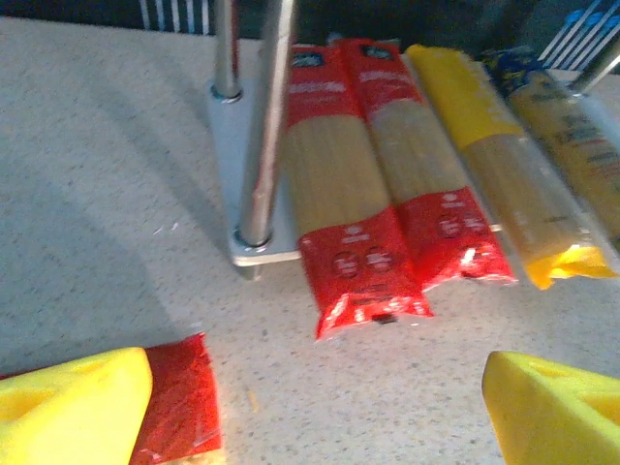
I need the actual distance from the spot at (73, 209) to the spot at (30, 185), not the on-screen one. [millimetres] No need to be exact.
48 millimetres.
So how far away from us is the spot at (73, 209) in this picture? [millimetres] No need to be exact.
344 millimetres.
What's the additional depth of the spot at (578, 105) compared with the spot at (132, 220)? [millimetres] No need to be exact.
85 millimetres.
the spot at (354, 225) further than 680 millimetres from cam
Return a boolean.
False
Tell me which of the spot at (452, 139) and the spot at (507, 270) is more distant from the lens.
The spot at (452, 139).
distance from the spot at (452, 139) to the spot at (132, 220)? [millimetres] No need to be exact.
325 millimetres.
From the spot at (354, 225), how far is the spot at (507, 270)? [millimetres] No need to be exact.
133 millimetres.
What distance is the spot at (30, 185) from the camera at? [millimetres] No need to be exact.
347 millimetres.
